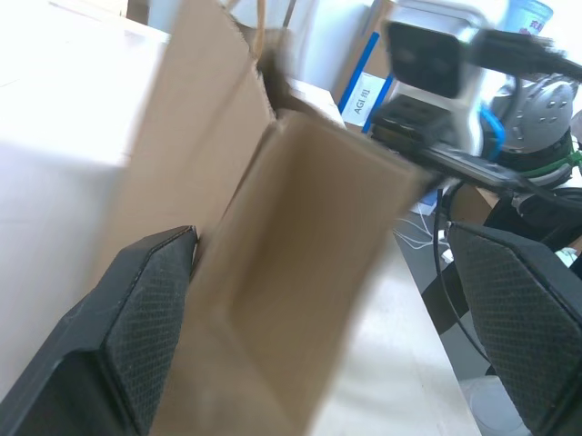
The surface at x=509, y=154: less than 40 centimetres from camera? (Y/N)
Y
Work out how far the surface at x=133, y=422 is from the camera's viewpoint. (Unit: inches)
2.4 inches.
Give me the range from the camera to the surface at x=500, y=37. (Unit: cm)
Approximately 15.0 centimetres.
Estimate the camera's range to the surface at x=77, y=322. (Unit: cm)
Depth: 5.8 centimetres.
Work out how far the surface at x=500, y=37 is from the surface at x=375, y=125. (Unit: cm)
About 6.7 centimetres apart.
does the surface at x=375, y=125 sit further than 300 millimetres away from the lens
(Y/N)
N
